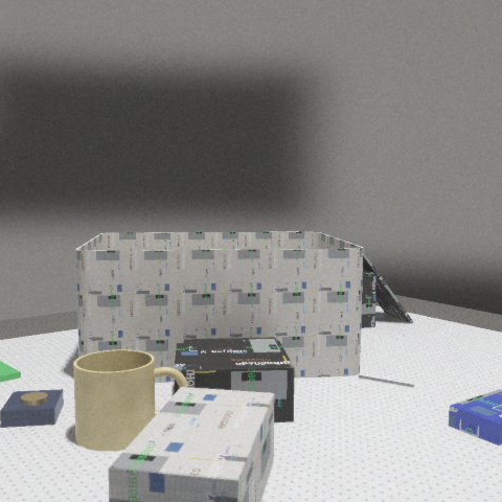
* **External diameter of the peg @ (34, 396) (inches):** 1.2
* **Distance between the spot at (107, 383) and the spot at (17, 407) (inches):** 5.8
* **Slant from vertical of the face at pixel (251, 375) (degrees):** 0
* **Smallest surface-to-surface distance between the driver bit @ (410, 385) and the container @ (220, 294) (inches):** 0.4
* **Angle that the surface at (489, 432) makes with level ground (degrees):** 90
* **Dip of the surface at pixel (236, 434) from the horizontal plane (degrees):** 0
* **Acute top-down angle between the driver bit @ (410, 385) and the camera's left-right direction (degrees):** 31
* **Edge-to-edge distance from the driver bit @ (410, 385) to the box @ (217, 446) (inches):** 11.4
